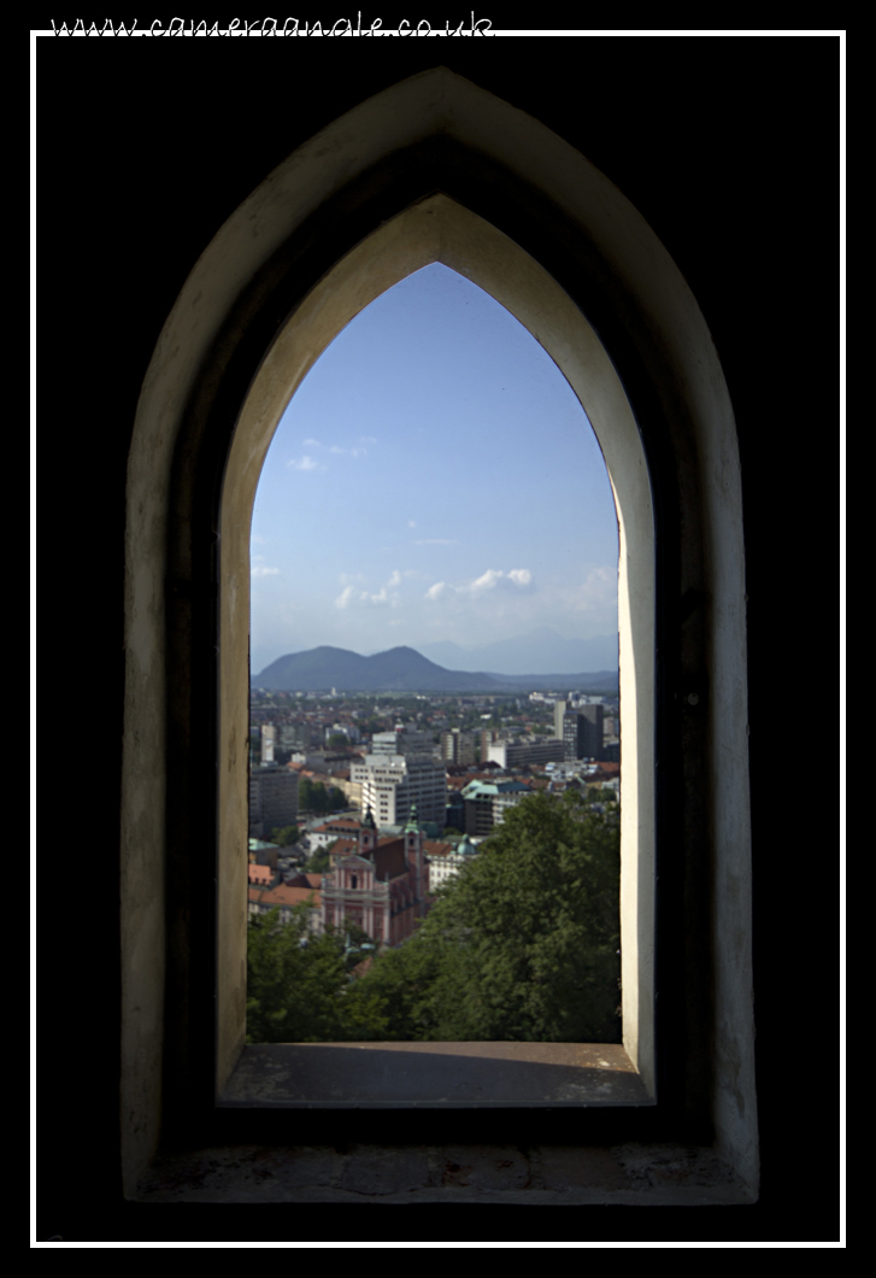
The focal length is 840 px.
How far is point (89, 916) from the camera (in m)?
1.25
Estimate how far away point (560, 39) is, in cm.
126.7
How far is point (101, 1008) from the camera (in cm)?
125.2
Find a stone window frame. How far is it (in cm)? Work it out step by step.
Pixel: (199, 569)
Edge pixels: (413, 78), (628, 1129)
Size in pixels = sqrt((628 - 413)**2 + (1129 - 78)**2) = 1073 px
Real size ~ 185.0 cm
Depth = focal length * real size / size in pixels = 840 * 185.0 / 1073 = 144.8 cm
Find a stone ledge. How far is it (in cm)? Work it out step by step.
Pixel: (446, 1174)
Edge pixels: (145, 1174), (752, 1195)
Size in pixels = sqrt((752 - 145)**2 + (1195 - 1174)**2) = 607 px
Real size ~ 97.2 cm
Depth = focal length * real size / size in pixels = 840 * 97.2 / 607 = 134.5 cm
